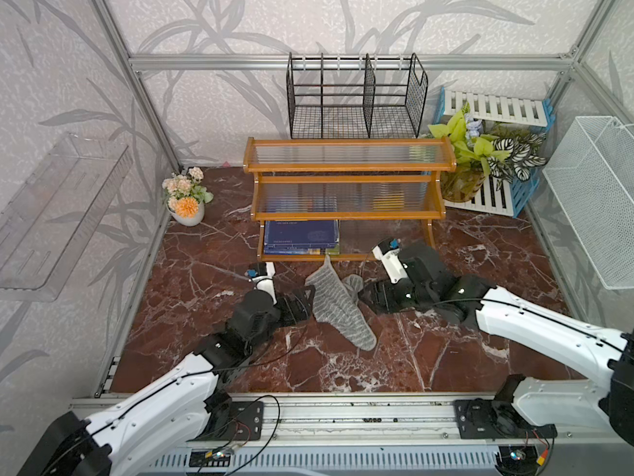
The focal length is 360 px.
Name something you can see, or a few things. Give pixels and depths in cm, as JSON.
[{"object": "white and blue slatted crate", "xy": [536, 117], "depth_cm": 97.5}, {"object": "green potted plant", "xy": [480, 154], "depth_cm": 92.4}, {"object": "black wire mesh organizer", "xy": [330, 97], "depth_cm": 107.0}, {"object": "blue book", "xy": [321, 238], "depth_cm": 99.5}, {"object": "flower pot with orange flowers", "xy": [186, 198], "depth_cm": 99.3}]
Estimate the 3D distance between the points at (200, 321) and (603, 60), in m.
1.197
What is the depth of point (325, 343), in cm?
86.1
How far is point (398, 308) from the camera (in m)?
0.720
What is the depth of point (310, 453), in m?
0.716
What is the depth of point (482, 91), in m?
1.065
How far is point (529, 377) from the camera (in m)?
0.656
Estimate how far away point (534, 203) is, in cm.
118.7
